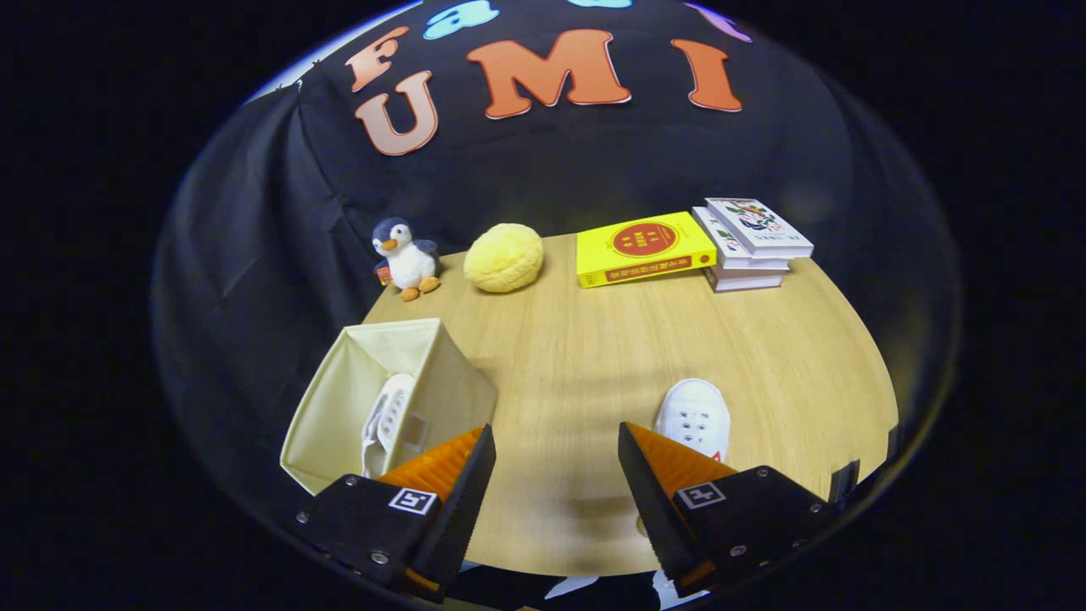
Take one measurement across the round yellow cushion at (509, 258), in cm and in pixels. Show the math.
True size ≈ 16.1 cm
Endpoints: (464, 258), (544, 258)
Size in the image = 544 - 464 = 80 px
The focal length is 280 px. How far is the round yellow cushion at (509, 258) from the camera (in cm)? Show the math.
Depth = focal length × true size / size in the image = 280 × 16.1 / 80 = 56.4 cm
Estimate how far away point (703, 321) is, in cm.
41.8
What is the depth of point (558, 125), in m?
0.54
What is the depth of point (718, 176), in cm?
56.7
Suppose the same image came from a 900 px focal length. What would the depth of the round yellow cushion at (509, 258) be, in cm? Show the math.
Depth = focal length × true size / size in the image = 900 × 16.1 / 80 = 181.1 cm
